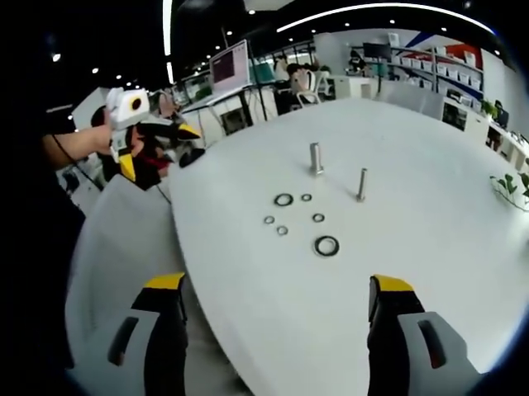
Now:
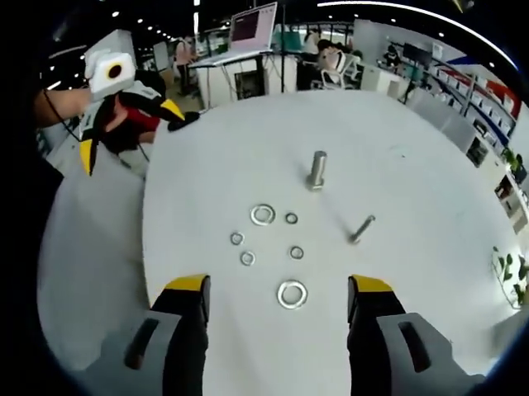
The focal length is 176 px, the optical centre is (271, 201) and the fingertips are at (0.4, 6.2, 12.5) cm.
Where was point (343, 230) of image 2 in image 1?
[349, 194]
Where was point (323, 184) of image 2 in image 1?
[324, 169]
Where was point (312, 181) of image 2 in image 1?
[315, 169]
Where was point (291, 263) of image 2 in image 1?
[317, 225]
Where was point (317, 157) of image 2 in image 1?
[313, 148]
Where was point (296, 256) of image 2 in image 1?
[319, 220]
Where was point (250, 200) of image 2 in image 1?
[270, 194]
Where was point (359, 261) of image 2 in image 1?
[370, 212]
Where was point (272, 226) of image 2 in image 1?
[293, 206]
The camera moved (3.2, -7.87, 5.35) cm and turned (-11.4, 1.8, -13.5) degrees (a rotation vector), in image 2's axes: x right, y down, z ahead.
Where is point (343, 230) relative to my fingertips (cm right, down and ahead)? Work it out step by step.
Same point in image 1: (349, 194)
Lens distortion: small
Corrected for the turn = (349, 194) rotated by (11.4, -1.8, 13.5) degrees = (347, 177)
Parallax in y = 177 - 230 = -53 px
Pixels from centre = 177 - 201 = -24 px
Depth = (focal length * move down - pixels from centre * move ahead) / parallax = (176 * (-7.87) - (-24) * 5.35) / (-53) = (-1385.12 - (-128.4)) / (-53) = -1256.72 / (-53) = 23.7 cm
Right of the camera ≈ 10.5 cm
Down from the camera ≈ 4.2 cm
From the fingertips = (right, down, depth) - fingertips = (10.5, 4.2, 23.7) - (0.4, 6.2, 12.5) = (10.1, -2.0, 11.2) cm
Between the fingers? no
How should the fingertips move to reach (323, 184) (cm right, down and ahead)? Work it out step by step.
Same point in image 1: (324, 169)
Lens distortion: small
Corrected for the turn = (324, 169) rotated by (11.4, -1.8, 13.5) degrees = (331, 145)
Parallax in y = 145 - 184 = -39 px
Pixels from centre = 145 - 201 = -56 px
Depth = (focal length * move down - pixels from centre * move ahead) / parallax = (176 * (-7.87) - (-56) * 5.35) / (-39) = (-1385.12 - (-299.6)) / (-39) = -1085.52 / (-39) = 27.8 cm
Right of the camera ≈ 8.6 cm
Down from the camera ≈ -2.9 cm
From the fingertips = (right, down, depth) - fingertips = (8.6, -2.9, 27.8) - (0.4, 6.2, 12.5) = (8.2, -9.1, 15.3) cm
Between the fingers? no
